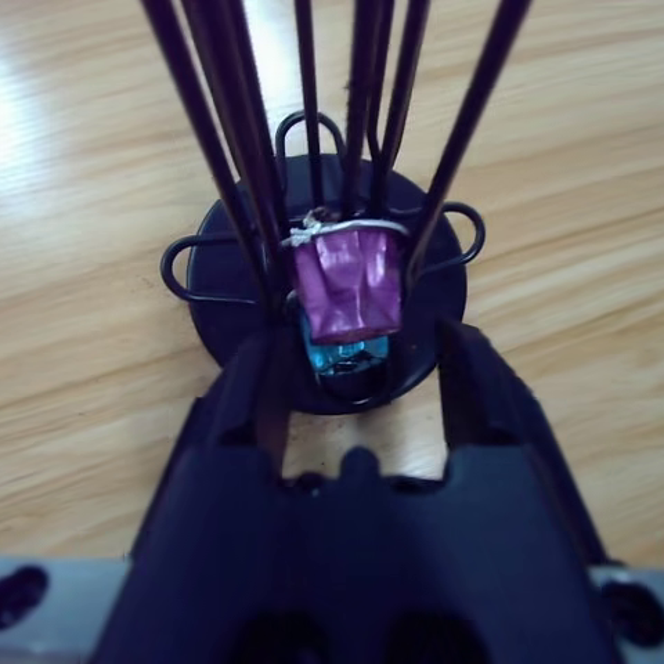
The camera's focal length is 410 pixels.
Verify: width of the purple capsule > 4 centimetres?
Answer:
no
